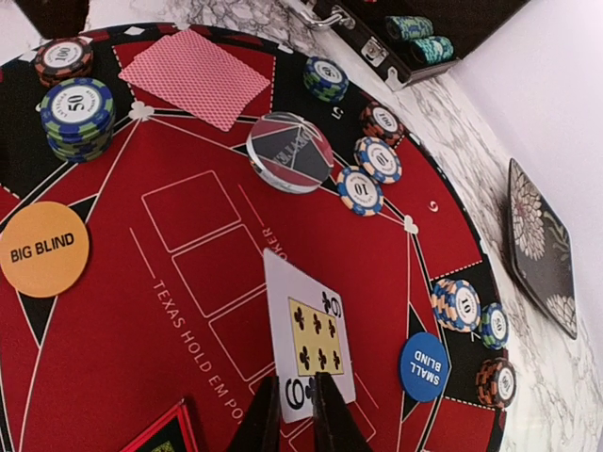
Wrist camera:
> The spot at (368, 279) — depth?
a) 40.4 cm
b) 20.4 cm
b
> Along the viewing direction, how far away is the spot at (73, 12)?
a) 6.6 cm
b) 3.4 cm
a
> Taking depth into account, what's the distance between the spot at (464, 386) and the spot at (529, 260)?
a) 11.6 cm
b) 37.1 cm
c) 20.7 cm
c
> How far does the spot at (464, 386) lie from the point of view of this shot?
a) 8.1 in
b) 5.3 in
a
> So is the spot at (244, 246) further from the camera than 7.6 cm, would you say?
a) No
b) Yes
b
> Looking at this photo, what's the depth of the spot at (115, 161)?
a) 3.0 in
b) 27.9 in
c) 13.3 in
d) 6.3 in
d
